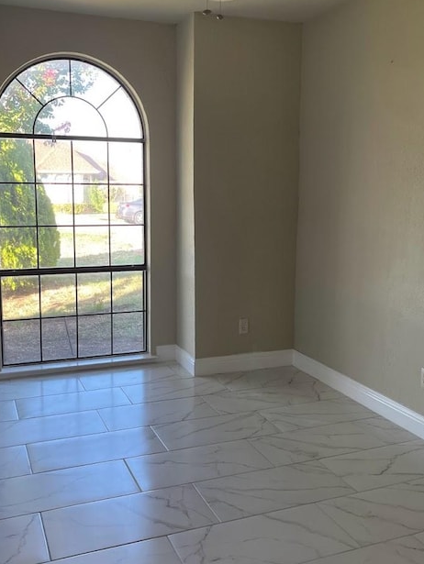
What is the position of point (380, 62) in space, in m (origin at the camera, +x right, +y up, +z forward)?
(1.00, 1.31, 3.45)

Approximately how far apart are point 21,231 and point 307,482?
2635mm

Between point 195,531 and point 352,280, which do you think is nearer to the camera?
point 195,531

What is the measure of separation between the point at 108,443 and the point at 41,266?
1.60 m

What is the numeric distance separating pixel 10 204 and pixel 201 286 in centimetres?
148

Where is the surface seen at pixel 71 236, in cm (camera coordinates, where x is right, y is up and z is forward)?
(-105, 34, 431)

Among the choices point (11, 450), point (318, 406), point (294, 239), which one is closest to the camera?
point (11, 450)

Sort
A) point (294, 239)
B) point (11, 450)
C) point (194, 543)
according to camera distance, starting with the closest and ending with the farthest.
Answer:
1. point (194, 543)
2. point (11, 450)
3. point (294, 239)

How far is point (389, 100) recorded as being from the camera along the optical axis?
11.2 feet

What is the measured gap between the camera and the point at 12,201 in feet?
13.5

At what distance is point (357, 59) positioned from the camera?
3.65 meters

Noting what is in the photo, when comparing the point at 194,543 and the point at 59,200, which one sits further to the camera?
the point at 59,200

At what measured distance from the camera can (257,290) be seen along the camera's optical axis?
443 centimetres

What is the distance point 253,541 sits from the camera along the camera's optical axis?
237 cm

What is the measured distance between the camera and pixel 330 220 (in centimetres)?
405

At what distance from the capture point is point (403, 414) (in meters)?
3.44

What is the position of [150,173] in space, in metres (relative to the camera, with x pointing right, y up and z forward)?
(-0.46, 0.82, 4.40)

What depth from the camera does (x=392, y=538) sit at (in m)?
2.40

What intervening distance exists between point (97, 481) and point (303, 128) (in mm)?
2850

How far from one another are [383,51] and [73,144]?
7.21ft

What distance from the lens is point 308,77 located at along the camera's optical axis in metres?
4.21

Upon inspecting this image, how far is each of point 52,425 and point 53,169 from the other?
1.85 metres
